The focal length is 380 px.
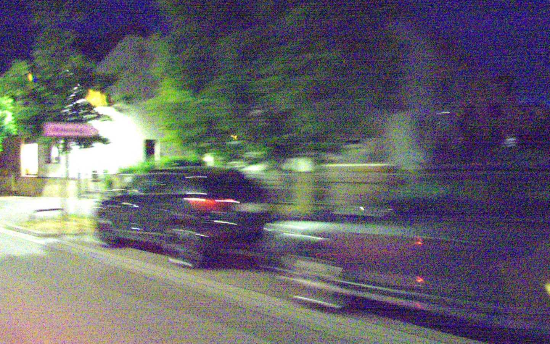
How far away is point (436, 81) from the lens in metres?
17.7

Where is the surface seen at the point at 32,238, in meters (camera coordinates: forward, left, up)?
(9.09, 5.89, -1.57)

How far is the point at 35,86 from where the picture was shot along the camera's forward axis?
31.3 feet

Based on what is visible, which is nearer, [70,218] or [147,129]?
[70,218]

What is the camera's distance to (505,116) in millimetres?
35487

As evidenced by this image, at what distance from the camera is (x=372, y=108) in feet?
31.8

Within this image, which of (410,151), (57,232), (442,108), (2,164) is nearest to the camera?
(57,232)

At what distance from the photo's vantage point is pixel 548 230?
8.96 feet

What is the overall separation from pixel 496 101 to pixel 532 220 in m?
38.4

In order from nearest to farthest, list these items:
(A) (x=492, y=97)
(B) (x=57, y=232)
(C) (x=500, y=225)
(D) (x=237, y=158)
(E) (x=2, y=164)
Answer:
(C) (x=500, y=225)
(B) (x=57, y=232)
(D) (x=237, y=158)
(E) (x=2, y=164)
(A) (x=492, y=97)

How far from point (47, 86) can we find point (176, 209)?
6.82m

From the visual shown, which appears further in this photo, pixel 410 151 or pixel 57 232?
pixel 410 151

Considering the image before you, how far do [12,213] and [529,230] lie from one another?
53.6 ft

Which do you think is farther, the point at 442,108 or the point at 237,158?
the point at 442,108

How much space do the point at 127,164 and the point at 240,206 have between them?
17.9 meters

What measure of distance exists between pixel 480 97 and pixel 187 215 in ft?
125

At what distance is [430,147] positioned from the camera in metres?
17.1

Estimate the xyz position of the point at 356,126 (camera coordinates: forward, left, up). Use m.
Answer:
(9.96, -2.12, 1.16)

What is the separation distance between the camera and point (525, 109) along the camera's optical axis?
3448 cm

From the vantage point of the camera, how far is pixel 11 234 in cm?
950

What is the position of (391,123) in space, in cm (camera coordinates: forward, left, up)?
(1376, -416, 169)

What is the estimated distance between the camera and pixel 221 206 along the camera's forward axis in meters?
5.62

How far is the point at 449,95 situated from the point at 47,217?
60.4ft
